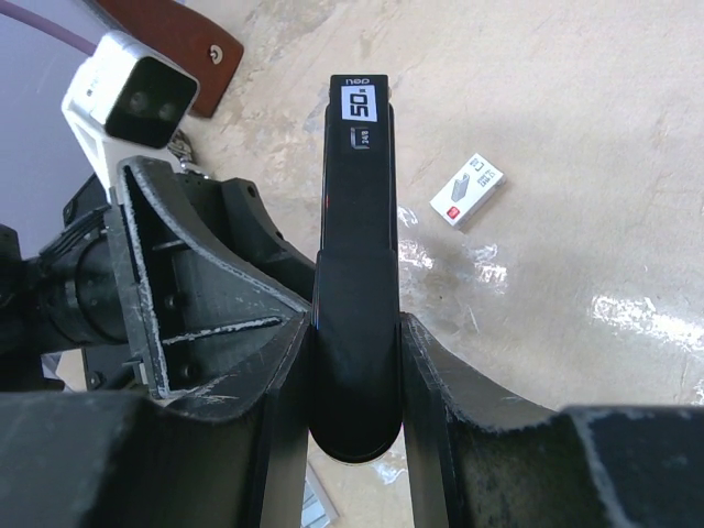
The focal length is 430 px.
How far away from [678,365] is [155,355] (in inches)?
11.32

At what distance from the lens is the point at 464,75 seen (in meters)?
0.373

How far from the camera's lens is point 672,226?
272 mm

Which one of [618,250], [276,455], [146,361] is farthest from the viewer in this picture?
[618,250]

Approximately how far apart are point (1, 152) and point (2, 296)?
1.631 ft

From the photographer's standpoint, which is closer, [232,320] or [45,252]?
[232,320]

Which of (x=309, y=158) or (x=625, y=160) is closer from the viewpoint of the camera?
(x=625, y=160)

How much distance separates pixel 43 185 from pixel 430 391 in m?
0.707

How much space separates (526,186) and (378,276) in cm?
23.4

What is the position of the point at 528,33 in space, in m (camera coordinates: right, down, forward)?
(0.137, -0.193, 0.349)

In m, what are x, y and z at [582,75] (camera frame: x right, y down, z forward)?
(0.166, -0.146, 0.321)

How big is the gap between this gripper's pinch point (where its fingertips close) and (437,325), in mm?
204

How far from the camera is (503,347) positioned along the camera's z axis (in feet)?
1.027

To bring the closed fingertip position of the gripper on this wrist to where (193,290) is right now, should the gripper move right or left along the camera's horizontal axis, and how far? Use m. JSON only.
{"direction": "left", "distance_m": 0.069}

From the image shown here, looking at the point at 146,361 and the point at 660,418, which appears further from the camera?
the point at 146,361

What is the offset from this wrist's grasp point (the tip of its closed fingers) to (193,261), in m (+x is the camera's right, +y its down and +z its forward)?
(-0.069, -0.022, 0.032)

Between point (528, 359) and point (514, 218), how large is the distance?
0.343ft

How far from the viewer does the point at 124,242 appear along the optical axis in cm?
17.8

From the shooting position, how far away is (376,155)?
0.155 meters

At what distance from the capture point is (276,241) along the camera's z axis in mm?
233

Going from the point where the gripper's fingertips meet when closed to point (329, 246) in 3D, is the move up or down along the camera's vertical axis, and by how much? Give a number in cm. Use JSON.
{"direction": "up", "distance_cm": 2.6}

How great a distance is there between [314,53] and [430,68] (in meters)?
0.155

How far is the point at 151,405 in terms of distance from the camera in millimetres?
40

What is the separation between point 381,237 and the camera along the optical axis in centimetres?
14.3

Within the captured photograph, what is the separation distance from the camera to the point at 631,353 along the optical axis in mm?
271

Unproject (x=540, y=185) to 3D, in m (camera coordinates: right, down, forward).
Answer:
(0.134, -0.064, 0.321)

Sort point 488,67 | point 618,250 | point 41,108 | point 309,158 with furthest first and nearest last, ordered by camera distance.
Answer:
point 41,108 > point 309,158 > point 488,67 > point 618,250
